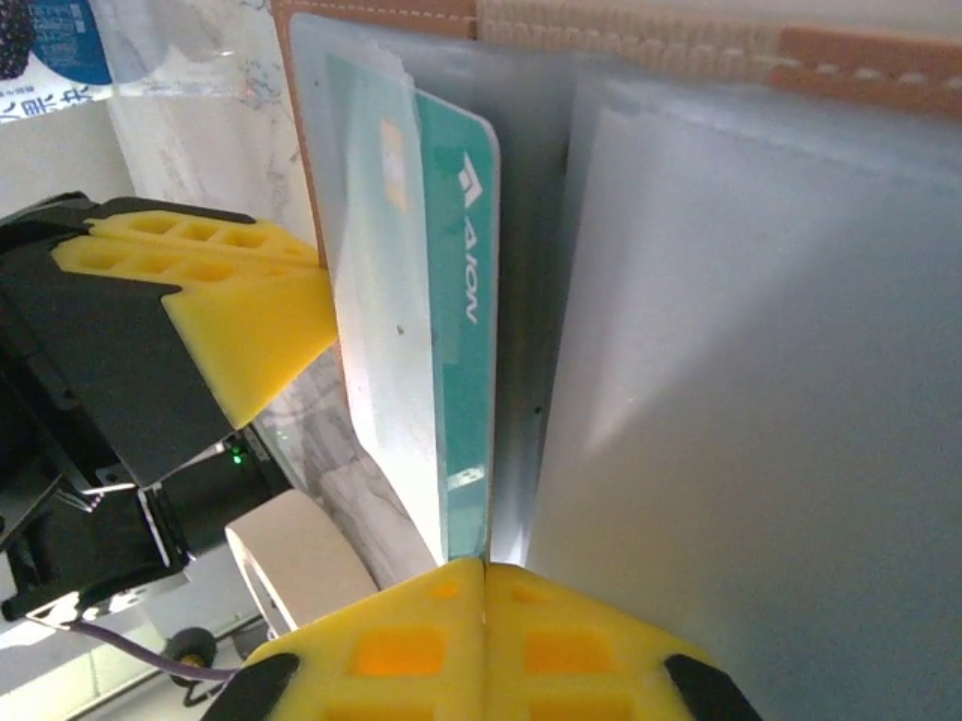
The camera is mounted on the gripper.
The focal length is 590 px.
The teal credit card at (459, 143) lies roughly 0.067m from the fingertips.
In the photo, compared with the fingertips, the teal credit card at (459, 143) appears higher.
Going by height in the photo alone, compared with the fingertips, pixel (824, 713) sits lower.
